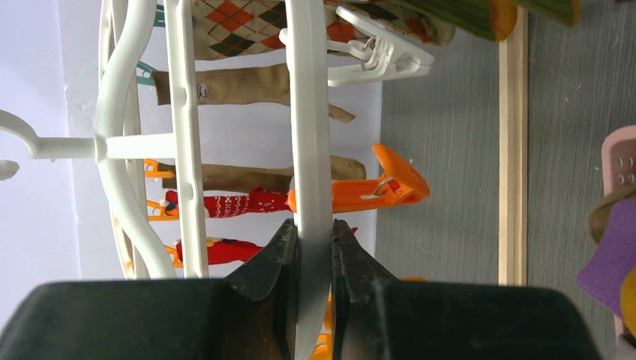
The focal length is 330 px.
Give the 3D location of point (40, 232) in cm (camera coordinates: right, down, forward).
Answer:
(-46.0, 8.3, 53.0)

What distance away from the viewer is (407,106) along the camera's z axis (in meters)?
0.631

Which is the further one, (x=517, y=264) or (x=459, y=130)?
(x=459, y=130)

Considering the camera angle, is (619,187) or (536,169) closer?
(619,187)

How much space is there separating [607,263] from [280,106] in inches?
21.46

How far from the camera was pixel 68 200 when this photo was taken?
1.755 ft

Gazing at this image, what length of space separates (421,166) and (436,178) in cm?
4.2

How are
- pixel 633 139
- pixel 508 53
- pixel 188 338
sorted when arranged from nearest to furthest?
pixel 188 338
pixel 633 139
pixel 508 53

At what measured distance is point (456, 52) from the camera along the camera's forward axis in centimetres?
52.0

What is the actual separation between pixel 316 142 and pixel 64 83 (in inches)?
22.32

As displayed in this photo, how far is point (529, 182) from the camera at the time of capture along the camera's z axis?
42.5 centimetres

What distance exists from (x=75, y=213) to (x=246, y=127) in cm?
32.7

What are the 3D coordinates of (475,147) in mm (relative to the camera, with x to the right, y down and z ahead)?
(244, -54, 497)

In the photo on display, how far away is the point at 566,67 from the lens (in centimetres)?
37.9

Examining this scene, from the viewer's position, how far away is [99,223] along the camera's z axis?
55.4cm

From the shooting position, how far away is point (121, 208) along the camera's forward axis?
248 millimetres

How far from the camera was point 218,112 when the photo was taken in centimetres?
61.0

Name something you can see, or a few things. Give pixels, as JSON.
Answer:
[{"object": "hanger", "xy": [309, 112]}, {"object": "peg", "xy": [361, 193]}, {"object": "pegged socks", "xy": [241, 84]}]
